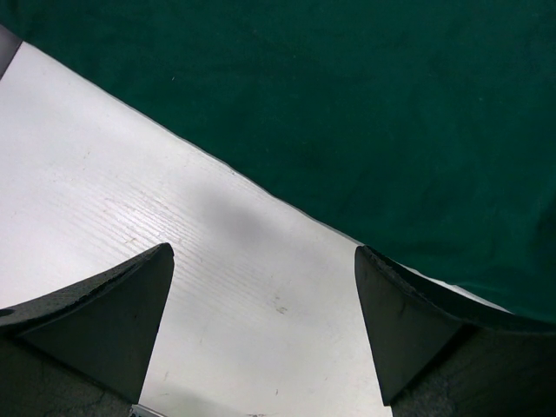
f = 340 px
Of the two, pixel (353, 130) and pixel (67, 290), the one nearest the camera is pixel (67, 290).
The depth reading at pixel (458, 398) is 6.8 cm.
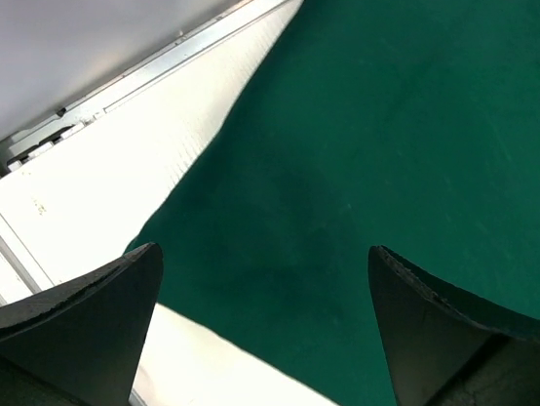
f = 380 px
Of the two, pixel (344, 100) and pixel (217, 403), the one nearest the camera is pixel (344, 100).
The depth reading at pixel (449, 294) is 9.2 cm.
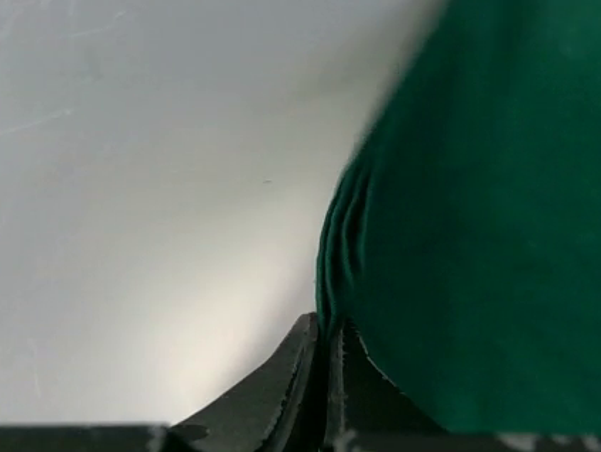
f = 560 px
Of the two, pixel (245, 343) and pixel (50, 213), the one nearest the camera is pixel (50, 213).
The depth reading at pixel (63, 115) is 15.2 cm.
